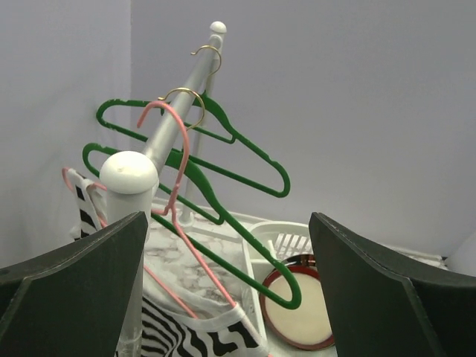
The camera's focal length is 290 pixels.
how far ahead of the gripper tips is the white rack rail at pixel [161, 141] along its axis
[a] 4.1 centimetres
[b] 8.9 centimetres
b
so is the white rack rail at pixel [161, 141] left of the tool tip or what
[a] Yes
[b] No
a
